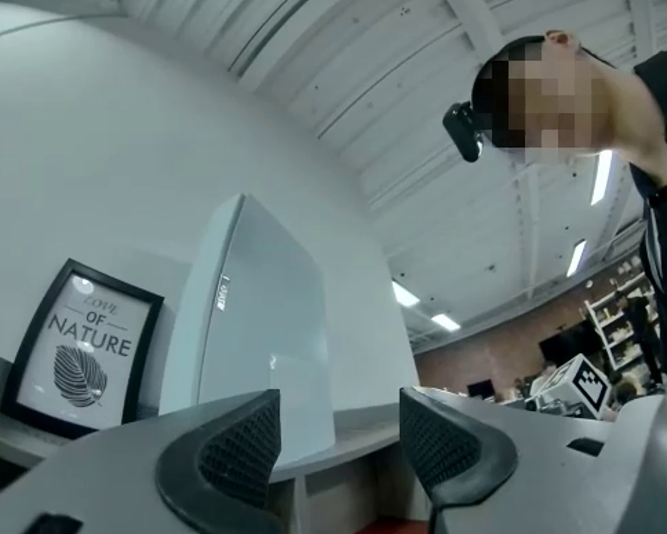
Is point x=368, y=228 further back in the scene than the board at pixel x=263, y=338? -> Yes.
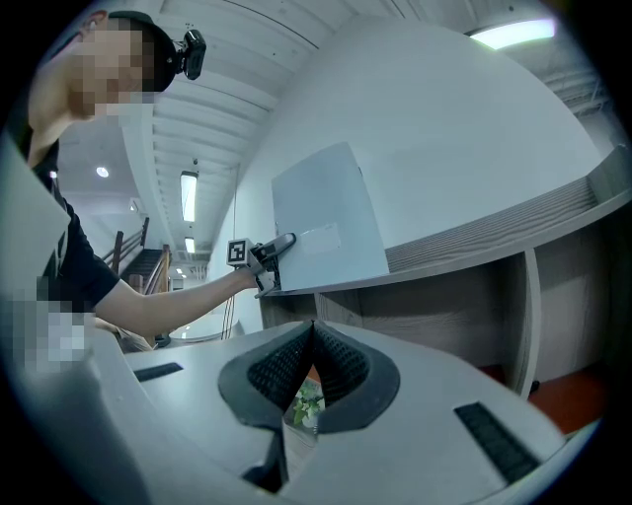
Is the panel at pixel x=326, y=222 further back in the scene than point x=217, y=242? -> No.
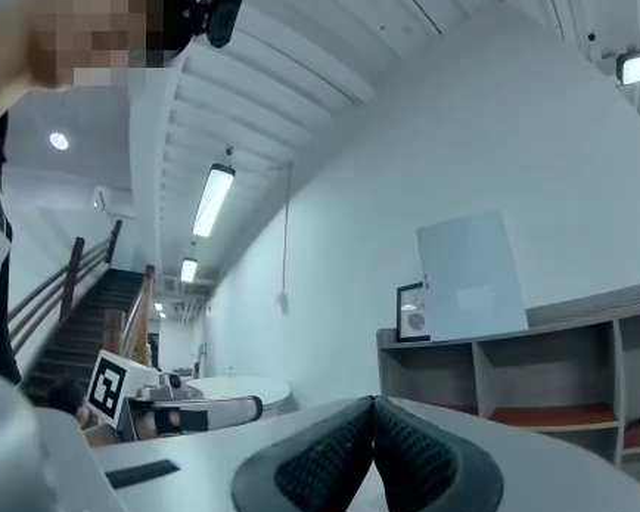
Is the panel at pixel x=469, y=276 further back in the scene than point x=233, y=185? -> No.
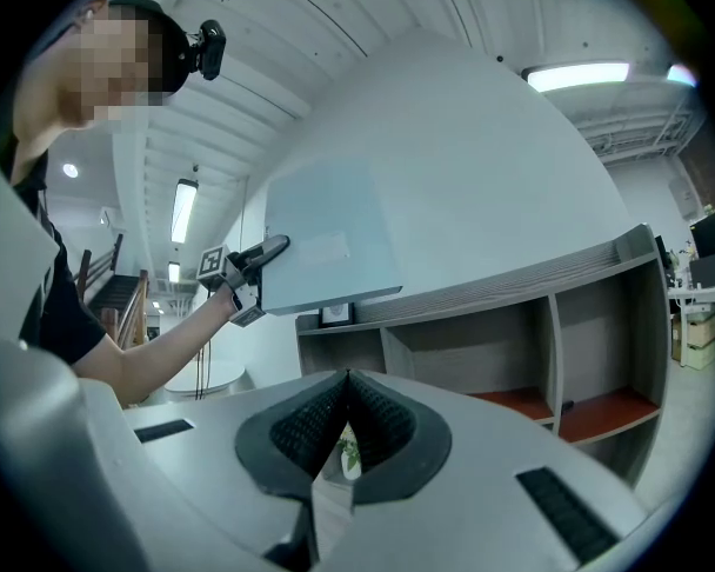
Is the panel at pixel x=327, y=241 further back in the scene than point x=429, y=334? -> No.
